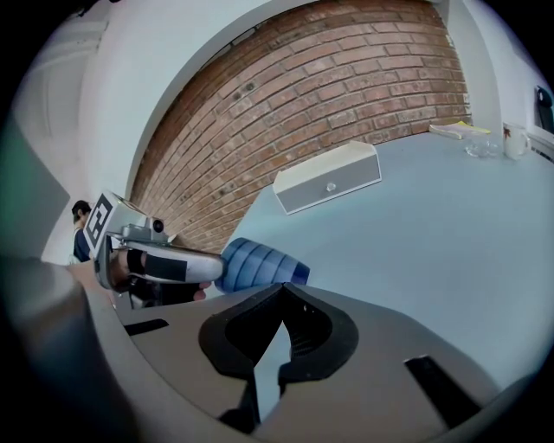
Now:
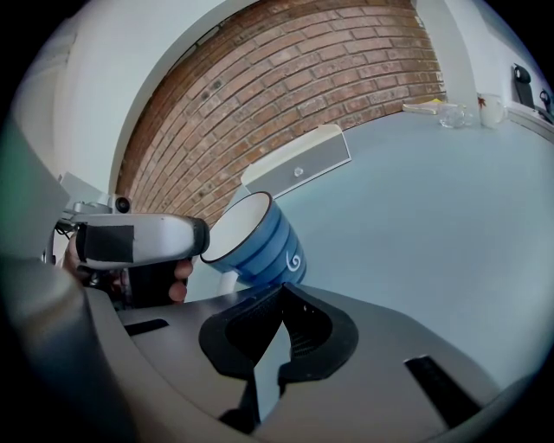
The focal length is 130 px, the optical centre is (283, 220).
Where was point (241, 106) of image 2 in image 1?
[272, 111]
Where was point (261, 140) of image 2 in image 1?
[289, 147]
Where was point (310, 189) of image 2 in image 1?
[340, 205]
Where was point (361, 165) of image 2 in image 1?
[390, 188]
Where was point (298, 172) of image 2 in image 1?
[330, 187]
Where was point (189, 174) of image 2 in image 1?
[212, 171]
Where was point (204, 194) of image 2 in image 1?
[225, 192]
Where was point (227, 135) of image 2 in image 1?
[255, 138]
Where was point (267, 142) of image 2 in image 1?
[294, 149]
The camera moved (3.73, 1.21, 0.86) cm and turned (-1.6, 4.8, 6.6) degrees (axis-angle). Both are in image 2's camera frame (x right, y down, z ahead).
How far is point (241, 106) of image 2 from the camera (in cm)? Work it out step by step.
In image 1: (272, 111)
Lens distortion: too large to triangulate
Depth ~ 41.9 cm
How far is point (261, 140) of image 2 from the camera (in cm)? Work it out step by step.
In image 1: (289, 147)
Lens distortion: too large to triangulate
Depth ~ 51.2 cm
